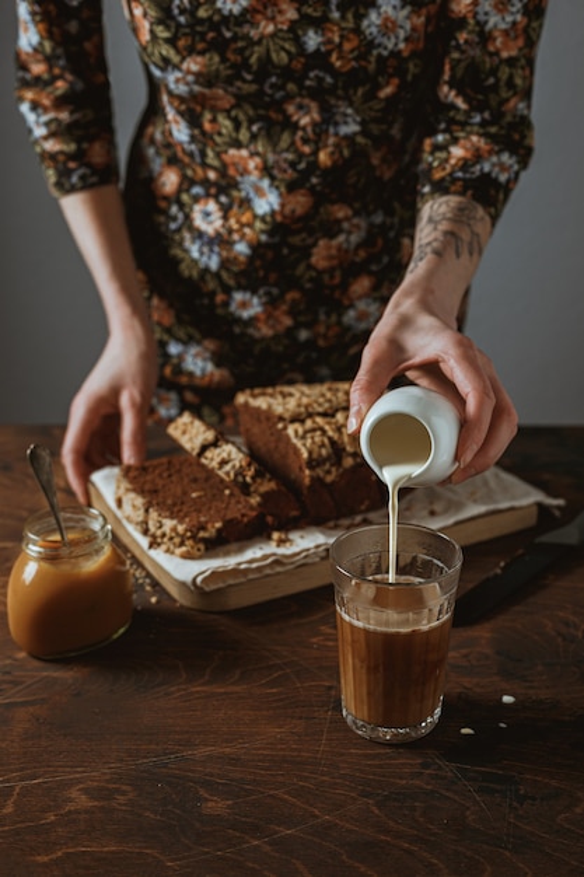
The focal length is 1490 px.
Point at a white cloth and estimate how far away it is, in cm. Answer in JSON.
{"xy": [322, 538], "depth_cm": 98.3}
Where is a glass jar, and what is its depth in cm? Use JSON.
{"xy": [69, 586], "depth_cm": 87.1}
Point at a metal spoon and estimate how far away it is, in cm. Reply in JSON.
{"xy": [46, 482], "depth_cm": 89.4}
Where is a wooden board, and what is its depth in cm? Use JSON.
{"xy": [300, 572], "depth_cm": 95.6}
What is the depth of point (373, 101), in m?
1.121
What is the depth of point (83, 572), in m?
0.876
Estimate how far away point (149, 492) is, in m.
1.013
